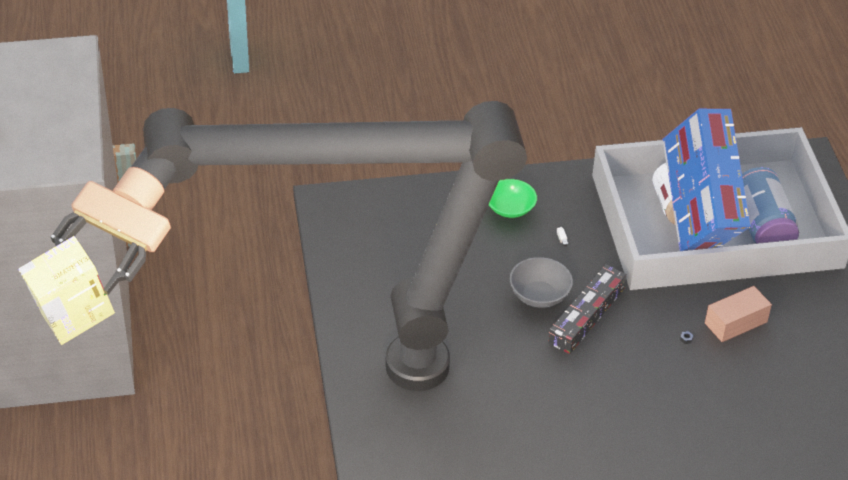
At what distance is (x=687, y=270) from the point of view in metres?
3.13

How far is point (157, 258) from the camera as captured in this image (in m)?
4.45

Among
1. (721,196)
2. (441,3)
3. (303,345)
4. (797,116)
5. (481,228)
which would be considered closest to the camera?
(721,196)

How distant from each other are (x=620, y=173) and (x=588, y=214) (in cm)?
12.3

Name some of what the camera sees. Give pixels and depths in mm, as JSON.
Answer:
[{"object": "block", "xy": [738, 313], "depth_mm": 3048}, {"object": "jar", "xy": [768, 207], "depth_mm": 3177}]

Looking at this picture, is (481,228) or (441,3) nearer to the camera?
(481,228)

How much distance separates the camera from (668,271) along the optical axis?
3.12 meters

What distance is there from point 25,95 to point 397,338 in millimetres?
1258

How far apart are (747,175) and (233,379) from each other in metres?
1.47

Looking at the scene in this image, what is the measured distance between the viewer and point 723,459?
2.88m

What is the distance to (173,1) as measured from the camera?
5.19 m

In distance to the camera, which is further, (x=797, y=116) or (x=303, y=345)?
(x=797, y=116)

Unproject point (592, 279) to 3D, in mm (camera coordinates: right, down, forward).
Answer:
(296, 69, 3107)

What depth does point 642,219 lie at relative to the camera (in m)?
3.27

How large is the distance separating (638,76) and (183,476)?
6.010 ft

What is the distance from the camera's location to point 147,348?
166.93 inches

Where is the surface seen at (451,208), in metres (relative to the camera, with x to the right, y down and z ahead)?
(0.042, -0.049, 2.726)

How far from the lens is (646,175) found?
10.994ft
